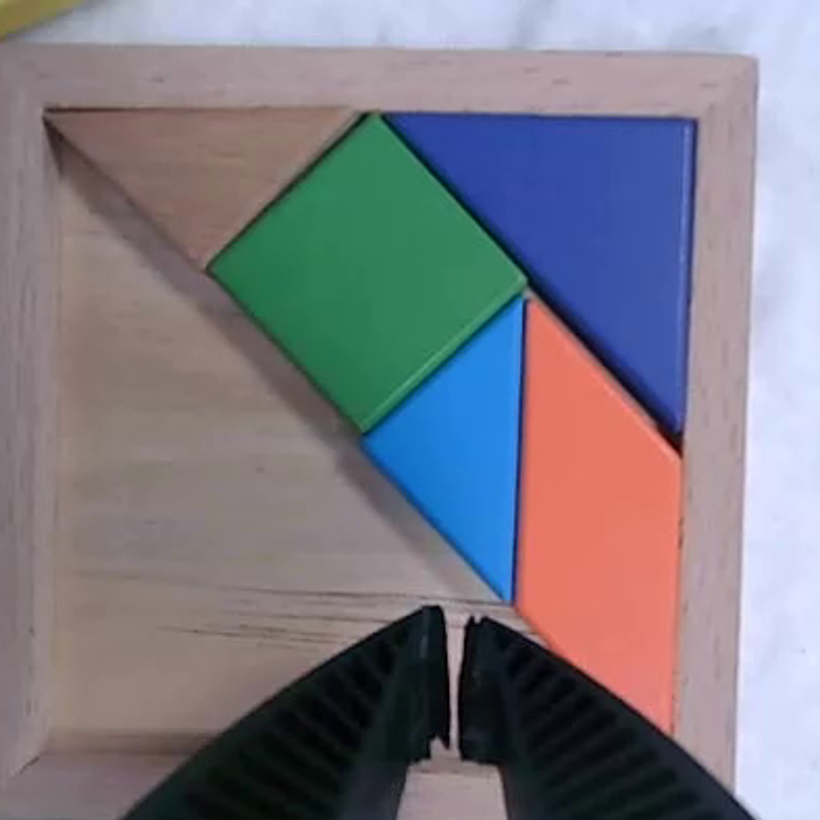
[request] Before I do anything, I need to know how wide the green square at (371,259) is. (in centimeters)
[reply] 3.4 centimeters
